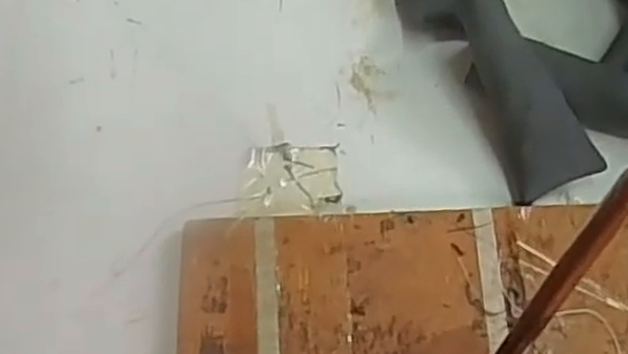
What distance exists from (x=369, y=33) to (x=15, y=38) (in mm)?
190

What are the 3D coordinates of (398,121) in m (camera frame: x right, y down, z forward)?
(0.043, -0.029, 0.387)

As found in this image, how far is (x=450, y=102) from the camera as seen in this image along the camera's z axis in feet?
1.271

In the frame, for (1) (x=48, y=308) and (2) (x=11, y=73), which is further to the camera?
(2) (x=11, y=73)

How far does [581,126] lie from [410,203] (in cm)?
9.0

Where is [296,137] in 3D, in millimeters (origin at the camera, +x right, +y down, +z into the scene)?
(-9, -20, 385)

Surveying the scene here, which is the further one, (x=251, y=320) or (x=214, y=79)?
(x=214, y=79)

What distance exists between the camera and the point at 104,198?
0.377 meters

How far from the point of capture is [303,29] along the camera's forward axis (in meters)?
0.411

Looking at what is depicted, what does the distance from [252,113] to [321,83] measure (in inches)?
1.56

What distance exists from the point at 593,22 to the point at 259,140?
0.639 feet

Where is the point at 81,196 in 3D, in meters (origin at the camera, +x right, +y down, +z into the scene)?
(-0.112, 0.009, 0.377)

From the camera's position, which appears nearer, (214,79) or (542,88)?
(542,88)

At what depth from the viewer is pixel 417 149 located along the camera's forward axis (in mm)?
380

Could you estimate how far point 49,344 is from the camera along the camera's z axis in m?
0.348

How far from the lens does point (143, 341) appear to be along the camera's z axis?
13.60 inches

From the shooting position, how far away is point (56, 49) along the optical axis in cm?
40.9

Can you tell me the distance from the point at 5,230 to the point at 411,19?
0.757 feet

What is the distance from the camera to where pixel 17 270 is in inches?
14.29

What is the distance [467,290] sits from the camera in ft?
1.114

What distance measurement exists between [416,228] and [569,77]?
105 millimetres
